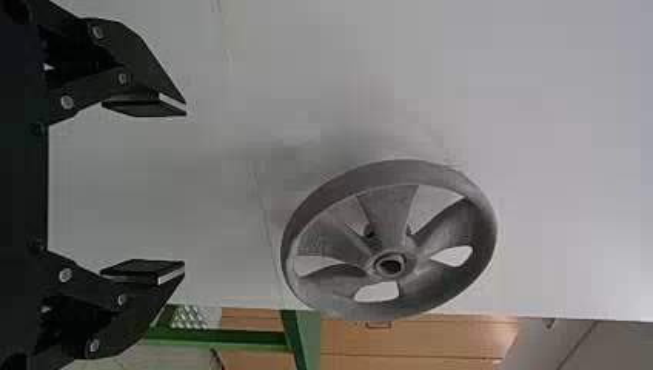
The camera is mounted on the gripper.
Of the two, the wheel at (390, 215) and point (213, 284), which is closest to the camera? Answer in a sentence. In this photo, of the wheel at (390, 215) and point (213, 284), the one closer to the camera is the wheel at (390, 215).
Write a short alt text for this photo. A gray spoked wheel against a plain pale surface, with black gripper fingers at the left edge.
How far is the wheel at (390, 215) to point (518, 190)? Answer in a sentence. As the crow flies, the wheel at (390, 215) to point (518, 190) is 233 millimetres.
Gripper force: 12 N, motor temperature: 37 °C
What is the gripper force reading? 12 N
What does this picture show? It shows a gray wheel-shaped part with wide spokes on a pale surface, with a black two-fingered gripper on the left and a green frame and orange-brown panels along the bottom.
